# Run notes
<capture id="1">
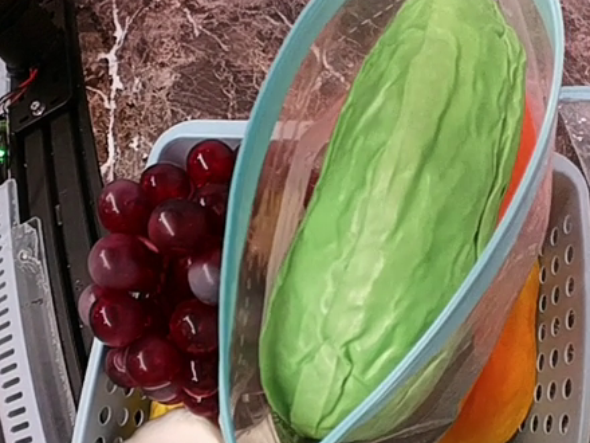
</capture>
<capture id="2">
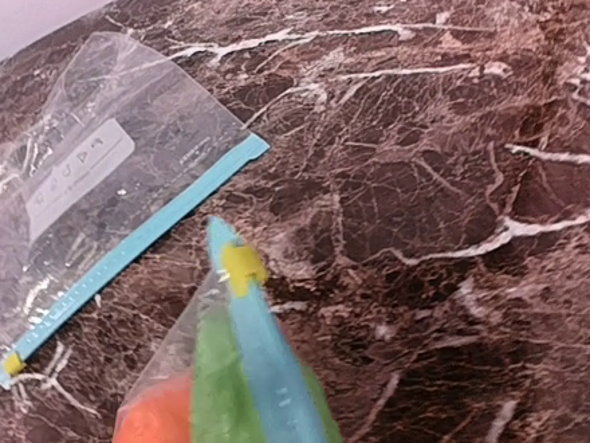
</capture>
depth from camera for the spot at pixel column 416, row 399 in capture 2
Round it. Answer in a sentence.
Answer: The z-distance from the camera to the spot at pixel column 416, row 399 in capture 2 is 18 centimeters.
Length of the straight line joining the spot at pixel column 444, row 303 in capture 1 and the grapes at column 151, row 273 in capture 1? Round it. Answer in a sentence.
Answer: The distance separating the spot at pixel column 444, row 303 in capture 1 and the grapes at column 151, row 273 in capture 1 is roughly 11 centimeters.
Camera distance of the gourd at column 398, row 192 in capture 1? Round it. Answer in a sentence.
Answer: The range from the camera to the gourd at column 398, row 192 in capture 1 is 8 centimeters.
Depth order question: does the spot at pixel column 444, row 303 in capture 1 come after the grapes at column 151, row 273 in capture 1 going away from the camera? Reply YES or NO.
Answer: NO
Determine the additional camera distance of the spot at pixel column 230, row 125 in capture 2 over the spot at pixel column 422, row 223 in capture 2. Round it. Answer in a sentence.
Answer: The depth gap between the spot at pixel column 422, row 223 in capture 2 and the farther spot at pixel column 230, row 125 in capture 2 is 6 centimeters.
